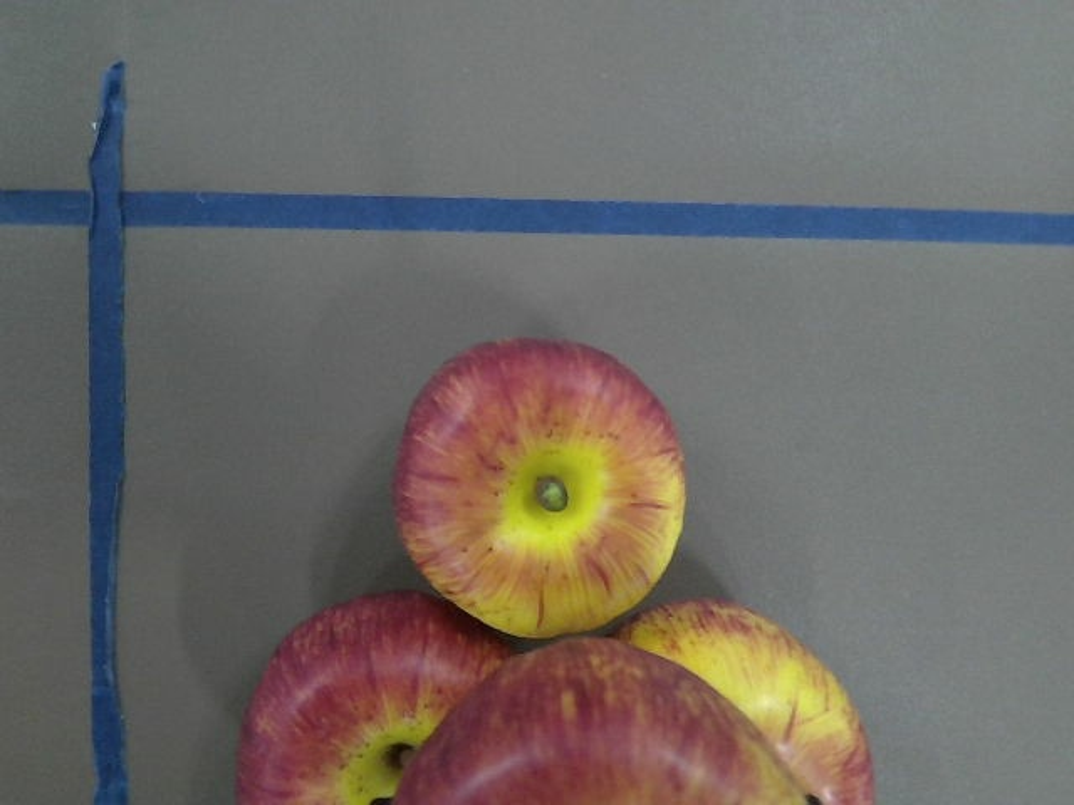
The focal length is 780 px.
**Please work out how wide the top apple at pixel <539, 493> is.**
6.2cm

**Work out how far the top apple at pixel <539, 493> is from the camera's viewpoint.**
16.4cm

